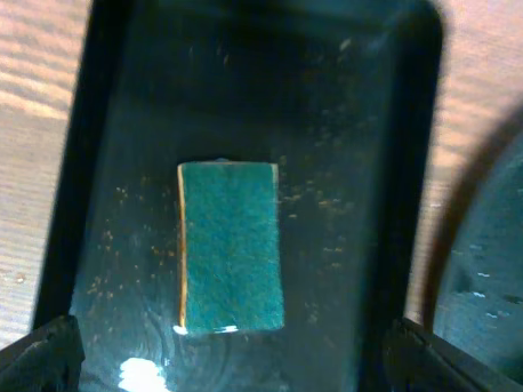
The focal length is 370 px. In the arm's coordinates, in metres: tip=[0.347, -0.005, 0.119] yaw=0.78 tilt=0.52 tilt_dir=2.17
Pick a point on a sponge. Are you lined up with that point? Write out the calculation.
Sponge: pixel (231, 247)
Where the gripper would land: (213, 281)
Error right in the image ≈ 0.009 m
Error up in the image ≈ 0.018 m
Image right, in the arm's axes = (cos(yaw), sin(yaw)) = (cos(0.78), sin(0.78)) = (0.711, 0.703)
Image up, in the arm's axes = (-sin(yaw), cos(yaw)) = (-0.703, 0.711)
Move = error right · image right + error up · image up = 0.009 · (0.711, 0.703) + 0.018 · (-0.703, 0.711) = (-0.006, 0.019) m
Target = tip + move = (0.347, -0.005) + (-0.006, 0.019) = (0.341, 0.014) m
Distance to move = √((-0.006)² + 0.019²) = 0.01992 m
Lined up (within 0.02 m)? 0.01992 < 0.02, so yes
